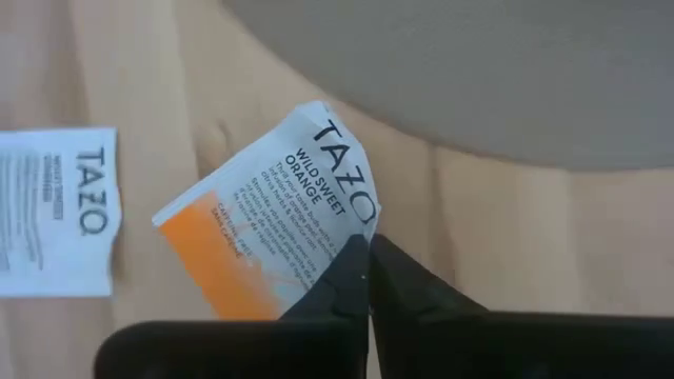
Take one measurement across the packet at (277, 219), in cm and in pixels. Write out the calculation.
True size ≈ 7.4 cm
Opposite edges: (196, 281), (365, 154)
Apparent size = √((365 − 196)² + (281 − 154)²) = 211 px
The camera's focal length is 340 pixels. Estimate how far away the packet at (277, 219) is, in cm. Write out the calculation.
Distance = focal length × true size / apparent size = 340 × 7.4 / 211 = 11.9 cm
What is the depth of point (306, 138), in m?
0.12
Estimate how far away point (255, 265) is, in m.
0.12
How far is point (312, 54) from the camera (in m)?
0.13
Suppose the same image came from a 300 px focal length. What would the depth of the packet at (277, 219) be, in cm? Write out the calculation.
Distance = focal length × true size / apparent size = 300 × 7.4 / 211 = 10.5 cm
